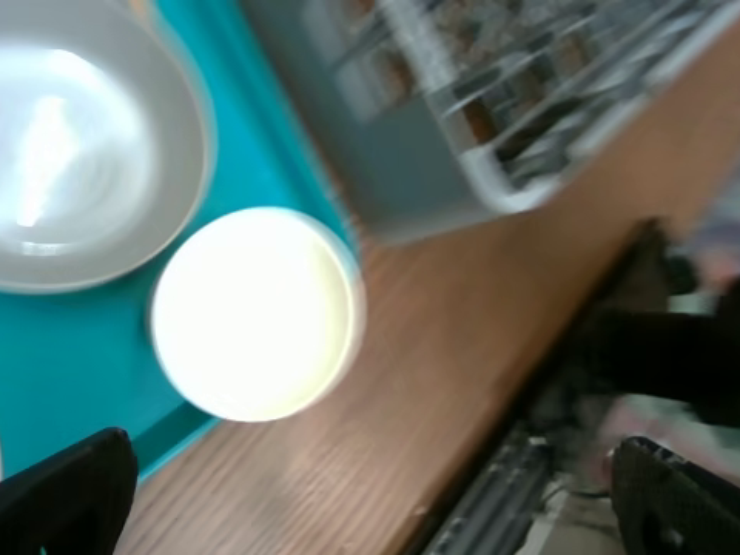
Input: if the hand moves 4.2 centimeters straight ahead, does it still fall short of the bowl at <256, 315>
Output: Yes.
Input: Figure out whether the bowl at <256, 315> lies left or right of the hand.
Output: left
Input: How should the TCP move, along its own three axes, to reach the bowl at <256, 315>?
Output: 4.3 centimeters left, 2.0 centimeters down, 8.8 centimeters forward.
